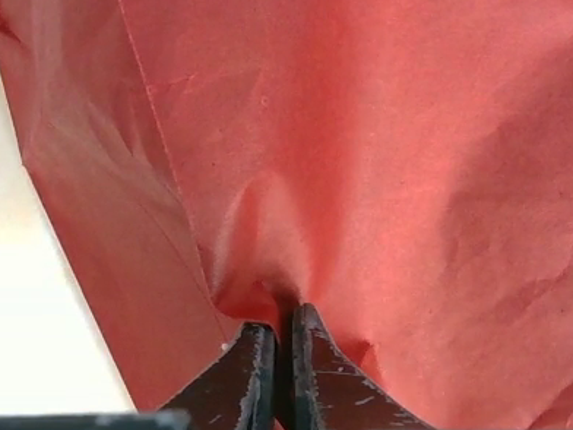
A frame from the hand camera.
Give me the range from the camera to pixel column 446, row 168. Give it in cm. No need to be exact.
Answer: 14 centimeters.
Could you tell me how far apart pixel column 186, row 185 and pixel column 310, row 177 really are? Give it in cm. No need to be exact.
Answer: 3 centimeters.
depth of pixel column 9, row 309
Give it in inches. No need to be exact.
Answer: 9 inches.
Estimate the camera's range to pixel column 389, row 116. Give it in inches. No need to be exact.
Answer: 5 inches.
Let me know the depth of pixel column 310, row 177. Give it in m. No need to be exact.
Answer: 0.13 meters.
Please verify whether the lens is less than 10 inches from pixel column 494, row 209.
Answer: Yes.
